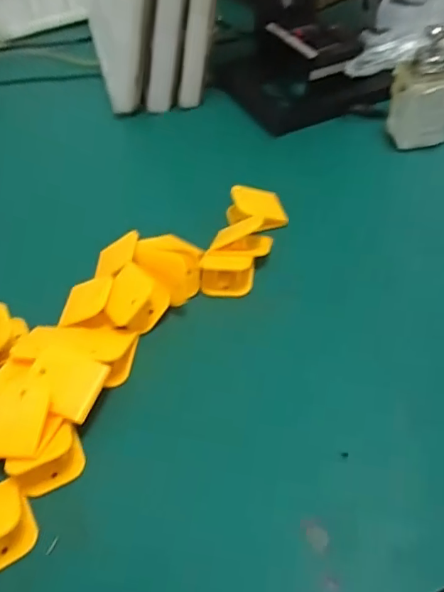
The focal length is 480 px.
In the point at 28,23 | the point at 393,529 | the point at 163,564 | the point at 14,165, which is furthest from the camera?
the point at 28,23

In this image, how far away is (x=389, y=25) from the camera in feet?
2.152

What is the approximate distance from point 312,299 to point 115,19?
1.386 ft

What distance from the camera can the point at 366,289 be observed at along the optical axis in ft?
2.001

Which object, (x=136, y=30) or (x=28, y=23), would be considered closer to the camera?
(x=136, y=30)

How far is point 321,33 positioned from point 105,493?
0.604m

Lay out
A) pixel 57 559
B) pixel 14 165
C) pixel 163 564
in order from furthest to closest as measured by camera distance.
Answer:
pixel 14 165 → pixel 163 564 → pixel 57 559

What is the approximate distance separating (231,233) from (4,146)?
0.420 m

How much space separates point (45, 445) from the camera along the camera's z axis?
332 mm

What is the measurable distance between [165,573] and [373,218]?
46.4 cm

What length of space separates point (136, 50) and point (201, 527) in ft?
1.846

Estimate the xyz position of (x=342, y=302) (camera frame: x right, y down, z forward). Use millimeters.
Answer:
(156, 9, 622)

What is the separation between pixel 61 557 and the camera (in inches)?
15.23

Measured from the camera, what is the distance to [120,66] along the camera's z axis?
64.4 cm

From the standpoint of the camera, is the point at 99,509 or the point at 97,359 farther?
the point at 99,509

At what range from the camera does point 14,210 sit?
0.695 m

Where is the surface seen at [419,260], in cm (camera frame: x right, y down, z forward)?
(23.6, -4.1, 58.0)

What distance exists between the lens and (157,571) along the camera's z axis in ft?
1.377

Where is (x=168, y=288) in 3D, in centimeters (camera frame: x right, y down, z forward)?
(-4.7, -0.5, 42.6)

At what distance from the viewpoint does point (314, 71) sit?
59.6 centimetres

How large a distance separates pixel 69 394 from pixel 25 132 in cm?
51.0

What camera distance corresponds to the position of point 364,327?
60.4cm

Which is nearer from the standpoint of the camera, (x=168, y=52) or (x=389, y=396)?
(x=389, y=396)
